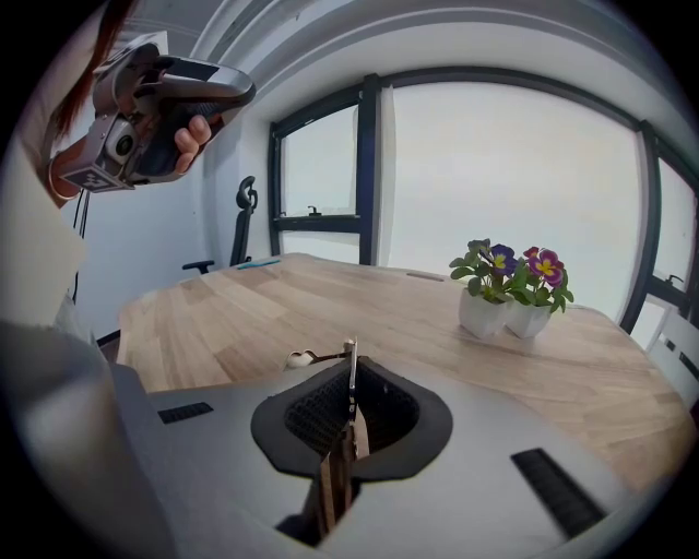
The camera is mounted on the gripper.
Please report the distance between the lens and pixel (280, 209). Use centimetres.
128.2 centimetres
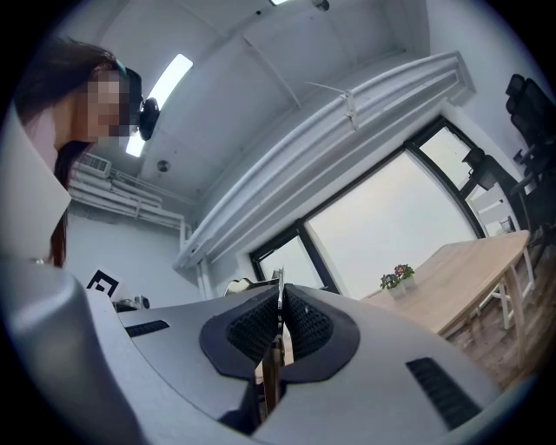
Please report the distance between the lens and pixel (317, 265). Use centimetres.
137.1 centimetres
